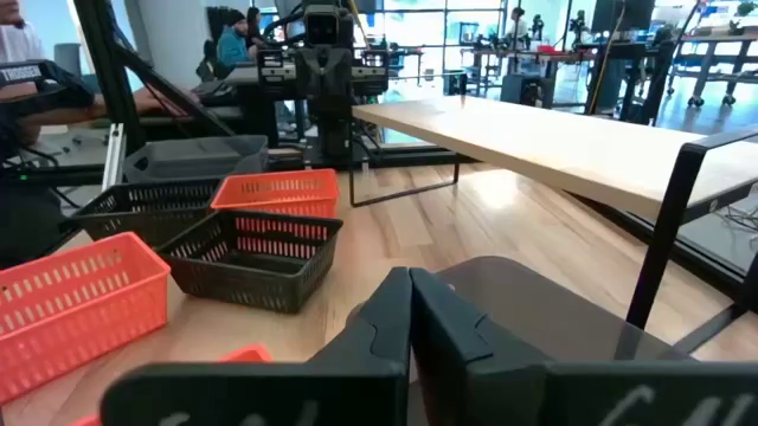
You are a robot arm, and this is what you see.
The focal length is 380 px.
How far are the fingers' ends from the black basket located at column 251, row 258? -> 37.5 cm
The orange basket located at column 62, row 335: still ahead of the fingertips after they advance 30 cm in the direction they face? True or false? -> false
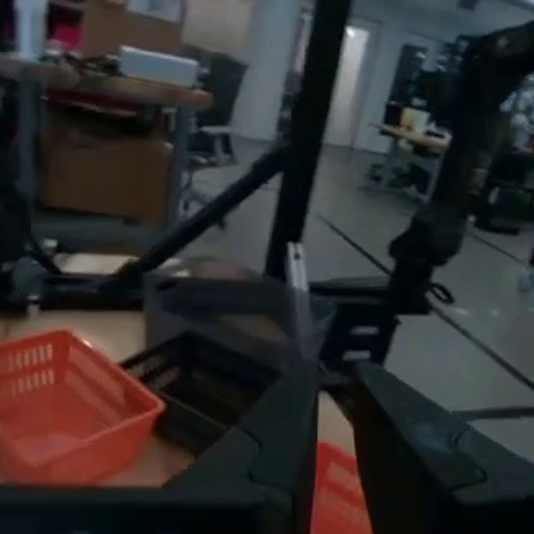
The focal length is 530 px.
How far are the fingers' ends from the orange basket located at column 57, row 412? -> 44.4 cm
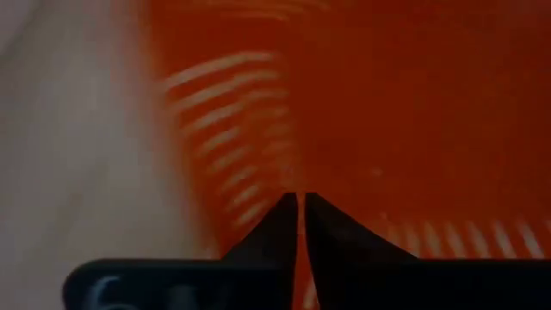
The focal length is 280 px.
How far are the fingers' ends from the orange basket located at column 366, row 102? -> 7.5 cm
